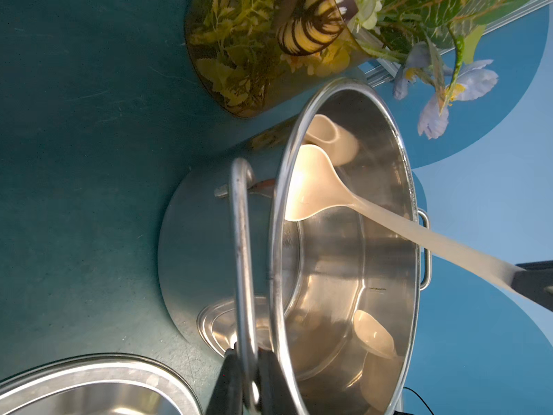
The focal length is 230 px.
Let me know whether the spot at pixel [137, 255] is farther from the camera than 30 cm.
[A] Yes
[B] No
[B] No
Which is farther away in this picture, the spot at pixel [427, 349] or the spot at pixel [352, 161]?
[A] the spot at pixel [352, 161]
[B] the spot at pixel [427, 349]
[B] the spot at pixel [427, 349]
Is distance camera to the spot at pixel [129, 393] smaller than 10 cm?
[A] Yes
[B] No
[B] No
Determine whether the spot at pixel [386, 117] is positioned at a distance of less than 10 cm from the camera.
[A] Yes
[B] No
[B] No
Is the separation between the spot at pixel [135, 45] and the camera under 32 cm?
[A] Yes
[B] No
[A] Yes
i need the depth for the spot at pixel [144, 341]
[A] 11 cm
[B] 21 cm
[B] 21 cm
